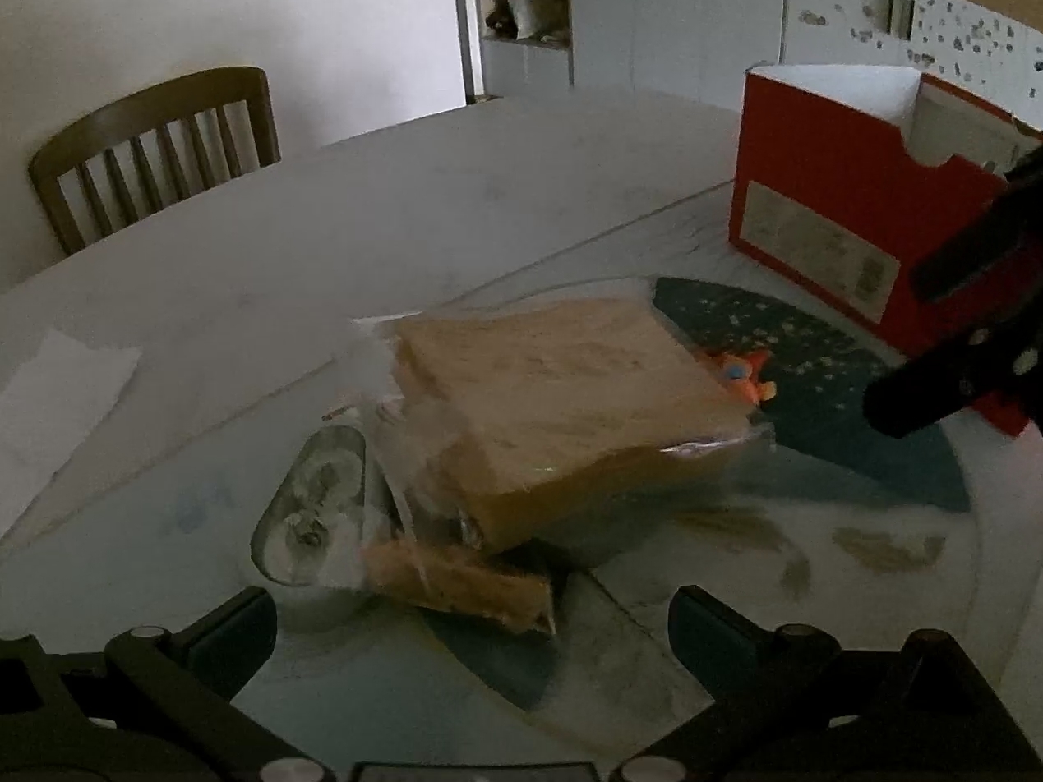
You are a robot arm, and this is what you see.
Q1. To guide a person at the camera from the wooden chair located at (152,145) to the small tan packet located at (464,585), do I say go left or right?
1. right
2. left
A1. 1

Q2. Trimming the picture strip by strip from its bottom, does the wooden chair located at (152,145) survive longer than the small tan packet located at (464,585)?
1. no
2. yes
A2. 2

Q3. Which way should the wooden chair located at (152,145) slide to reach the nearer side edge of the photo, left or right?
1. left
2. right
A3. 1

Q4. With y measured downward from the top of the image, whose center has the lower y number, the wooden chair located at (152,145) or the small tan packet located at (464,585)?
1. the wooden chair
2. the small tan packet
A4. 1

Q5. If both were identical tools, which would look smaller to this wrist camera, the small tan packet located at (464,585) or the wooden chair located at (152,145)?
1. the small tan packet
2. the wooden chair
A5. 2

